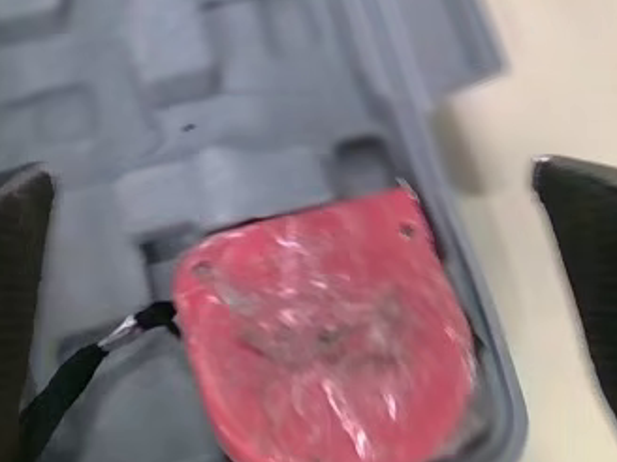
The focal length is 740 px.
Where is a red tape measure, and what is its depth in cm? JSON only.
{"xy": [333, 359], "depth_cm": 15.0}
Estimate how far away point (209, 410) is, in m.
0.146
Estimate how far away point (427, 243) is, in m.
0.162
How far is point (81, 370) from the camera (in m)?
0.156
